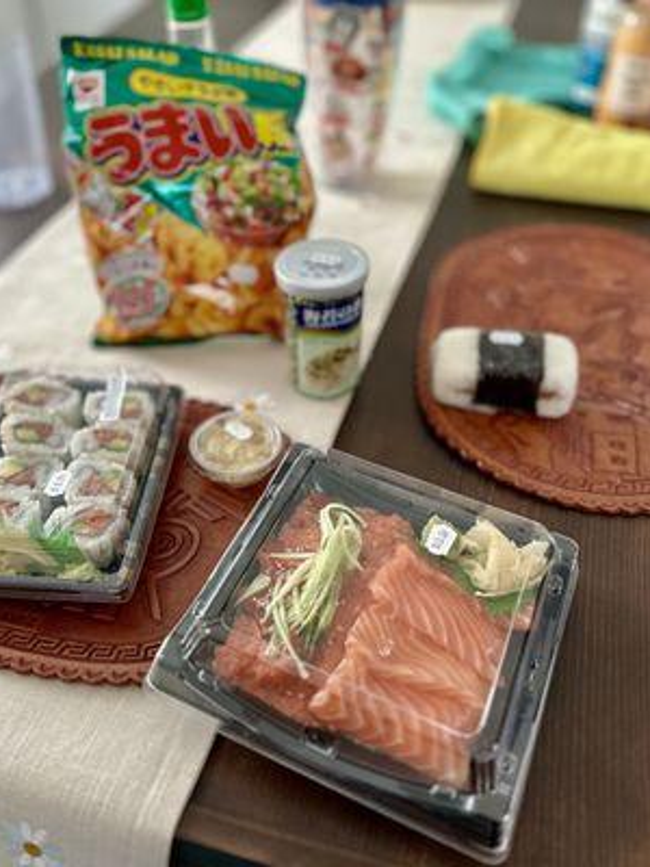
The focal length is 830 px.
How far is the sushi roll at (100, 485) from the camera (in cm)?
67.4
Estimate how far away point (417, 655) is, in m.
0.556
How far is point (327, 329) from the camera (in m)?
0.755
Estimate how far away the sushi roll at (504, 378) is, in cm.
78.8
